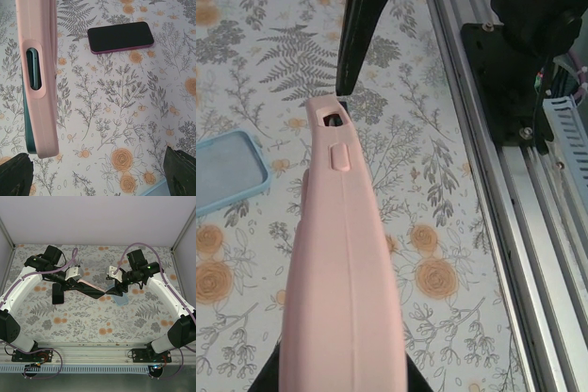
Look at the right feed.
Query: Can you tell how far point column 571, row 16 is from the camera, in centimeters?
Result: 40.6 cm
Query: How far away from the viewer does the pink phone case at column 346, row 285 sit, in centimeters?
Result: 6.1 cm
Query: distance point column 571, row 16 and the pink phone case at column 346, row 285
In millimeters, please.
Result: 426 mm
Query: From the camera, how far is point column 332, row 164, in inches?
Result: 3.4 in
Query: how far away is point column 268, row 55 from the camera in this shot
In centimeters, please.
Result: 48.2 cm
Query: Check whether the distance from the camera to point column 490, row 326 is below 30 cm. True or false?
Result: false
